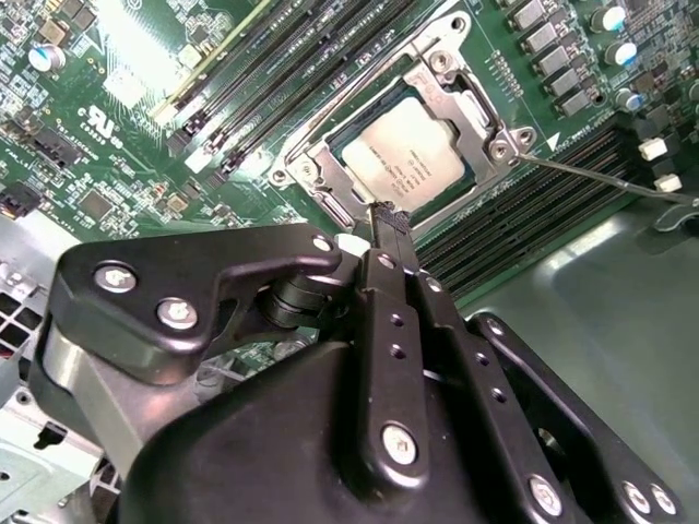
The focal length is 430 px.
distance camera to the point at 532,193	8 inches
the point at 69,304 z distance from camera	3 inches
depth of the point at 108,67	7 inches
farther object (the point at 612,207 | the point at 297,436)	the point at 612,207
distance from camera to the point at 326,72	7 inches
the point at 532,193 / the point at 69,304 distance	7 inches
